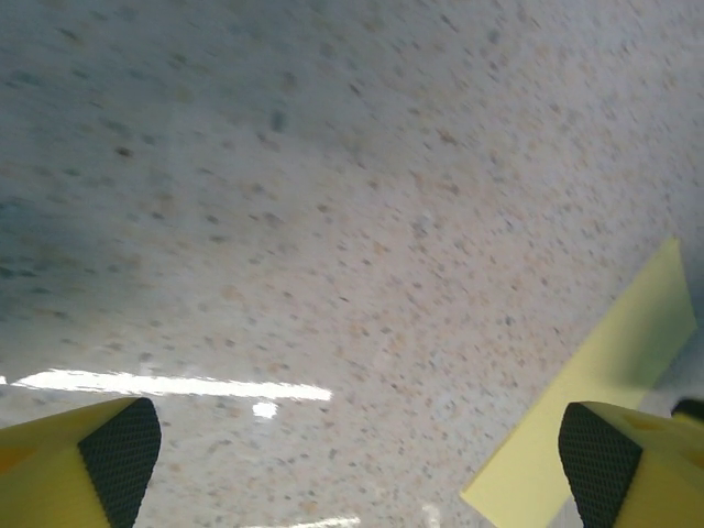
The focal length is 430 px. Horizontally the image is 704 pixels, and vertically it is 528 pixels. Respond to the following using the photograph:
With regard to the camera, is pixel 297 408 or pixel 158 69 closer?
pixel 158 69

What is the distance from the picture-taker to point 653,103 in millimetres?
202

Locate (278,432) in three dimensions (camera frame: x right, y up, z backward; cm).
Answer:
(-2.6, -6.1, -15.3)

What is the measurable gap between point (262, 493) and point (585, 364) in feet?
0.61

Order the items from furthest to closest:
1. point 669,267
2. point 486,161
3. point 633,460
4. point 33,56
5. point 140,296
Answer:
1. point 669,267
2. point 486,161
3. point 140,296
4. point 33,56
5. point 633,460

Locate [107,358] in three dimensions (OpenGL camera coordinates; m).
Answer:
(-0.068, -0.026, -0.118)

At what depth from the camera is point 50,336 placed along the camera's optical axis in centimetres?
11.0

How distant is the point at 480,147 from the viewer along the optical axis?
0.524 ft

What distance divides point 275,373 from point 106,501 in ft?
0.23

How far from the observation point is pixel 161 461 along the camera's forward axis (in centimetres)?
13.4

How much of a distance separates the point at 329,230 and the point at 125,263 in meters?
0.06

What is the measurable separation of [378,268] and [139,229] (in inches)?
3.08

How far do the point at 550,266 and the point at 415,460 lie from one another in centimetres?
10.9

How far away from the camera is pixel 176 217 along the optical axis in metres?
0.12

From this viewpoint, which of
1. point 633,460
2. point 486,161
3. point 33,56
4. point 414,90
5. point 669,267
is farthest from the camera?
point 669,267

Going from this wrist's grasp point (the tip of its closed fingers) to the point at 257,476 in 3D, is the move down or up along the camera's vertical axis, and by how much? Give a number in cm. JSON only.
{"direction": "down", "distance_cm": 4.3}

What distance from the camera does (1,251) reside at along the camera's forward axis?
0.10 metres

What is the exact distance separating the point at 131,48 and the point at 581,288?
21.5 centimetres

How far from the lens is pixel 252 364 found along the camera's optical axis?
0.459 ft

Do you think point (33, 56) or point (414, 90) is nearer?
point (33, 56)

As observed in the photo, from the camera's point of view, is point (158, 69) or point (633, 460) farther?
point (158, 69)

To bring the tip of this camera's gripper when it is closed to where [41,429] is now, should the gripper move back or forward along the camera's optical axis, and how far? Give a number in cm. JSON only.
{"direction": "back", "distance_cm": 1.8}

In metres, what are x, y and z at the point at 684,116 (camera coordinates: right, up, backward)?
(0.171, 0.076, -0.217)

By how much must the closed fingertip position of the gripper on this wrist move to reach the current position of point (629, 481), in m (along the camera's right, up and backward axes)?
(0.045, -0.002, 0.023)

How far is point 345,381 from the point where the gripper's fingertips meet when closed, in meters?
0.07

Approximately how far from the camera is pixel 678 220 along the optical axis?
24.4 centimetres

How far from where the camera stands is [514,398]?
0.708 ft
